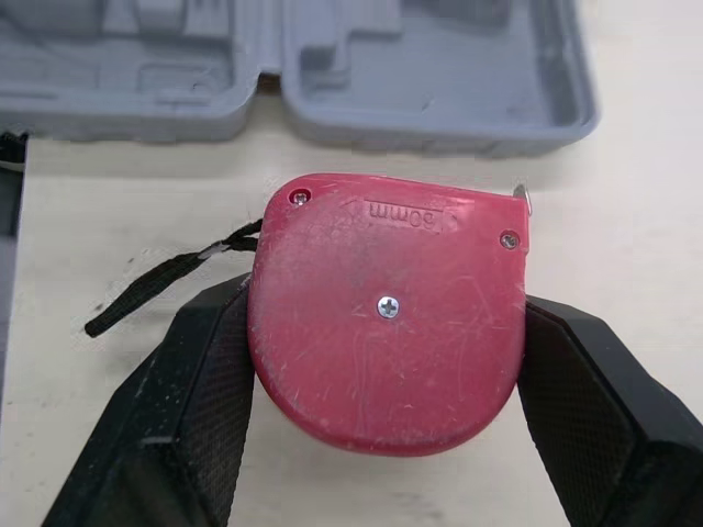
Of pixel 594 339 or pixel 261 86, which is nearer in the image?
pixel 594 339

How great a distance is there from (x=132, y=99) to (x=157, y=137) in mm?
14

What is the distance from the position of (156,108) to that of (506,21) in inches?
5.65

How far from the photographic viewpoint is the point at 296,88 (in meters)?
0.138

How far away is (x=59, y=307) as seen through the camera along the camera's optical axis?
128mm

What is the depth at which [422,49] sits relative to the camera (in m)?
0.166

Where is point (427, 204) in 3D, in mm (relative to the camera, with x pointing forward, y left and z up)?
(94, -16, 14)

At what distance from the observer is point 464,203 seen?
0.095 metres

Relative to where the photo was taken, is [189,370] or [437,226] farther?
[437,226]

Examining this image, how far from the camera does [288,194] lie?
9.4 centimetres

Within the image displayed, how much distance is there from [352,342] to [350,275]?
0.045ft

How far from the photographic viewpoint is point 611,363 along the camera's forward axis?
0.220 ft

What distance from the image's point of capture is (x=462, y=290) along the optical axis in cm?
8.8

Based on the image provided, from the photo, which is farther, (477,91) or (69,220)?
(477,91)

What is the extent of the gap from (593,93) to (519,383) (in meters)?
0.125

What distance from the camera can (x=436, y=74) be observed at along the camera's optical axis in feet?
0.544

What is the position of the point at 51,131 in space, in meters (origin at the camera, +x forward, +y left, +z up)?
(0.130, 0.092, 0.042)

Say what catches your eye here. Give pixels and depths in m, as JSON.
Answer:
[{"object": "tape measure", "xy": [385, 276], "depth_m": 0.088}]
